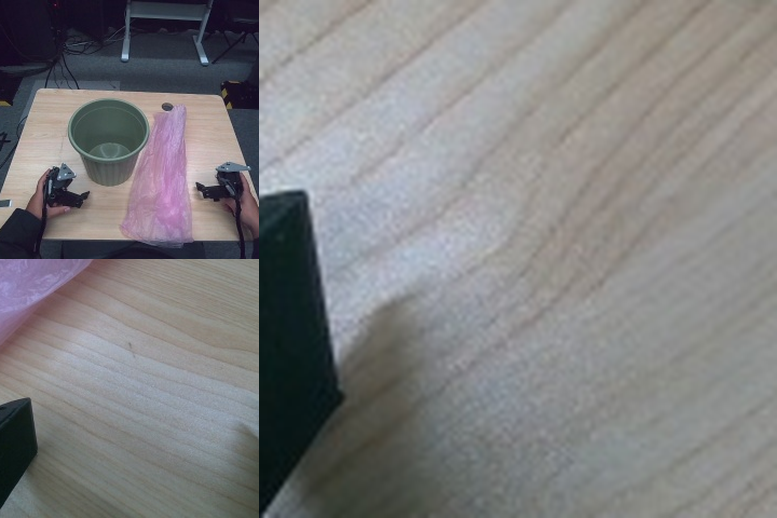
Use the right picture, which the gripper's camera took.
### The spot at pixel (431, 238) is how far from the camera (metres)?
0.109

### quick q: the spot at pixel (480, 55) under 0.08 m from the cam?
Nope

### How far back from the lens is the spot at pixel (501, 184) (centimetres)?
11.0

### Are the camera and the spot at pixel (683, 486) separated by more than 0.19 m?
Nope

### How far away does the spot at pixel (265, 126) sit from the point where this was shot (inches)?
4.7

